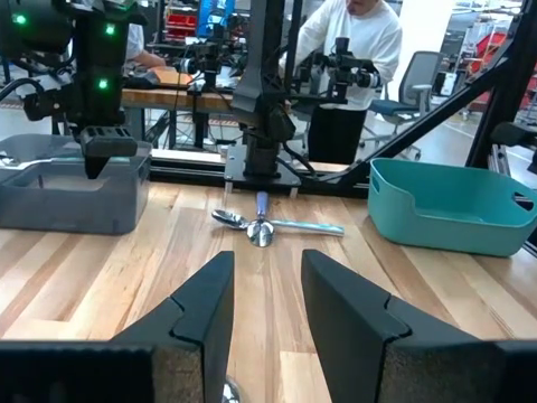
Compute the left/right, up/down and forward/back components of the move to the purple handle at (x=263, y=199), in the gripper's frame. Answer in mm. The gripper should go 25 millimeters right, 128 millimeters down and 430 millimeters forward.
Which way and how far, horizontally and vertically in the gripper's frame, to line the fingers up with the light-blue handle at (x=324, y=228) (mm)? Go 104 millimeters right and 143 millimeters down.
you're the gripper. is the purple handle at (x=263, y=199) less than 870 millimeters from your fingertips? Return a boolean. true
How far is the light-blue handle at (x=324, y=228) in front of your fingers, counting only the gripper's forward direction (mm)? About 353 millimeters, forward only.
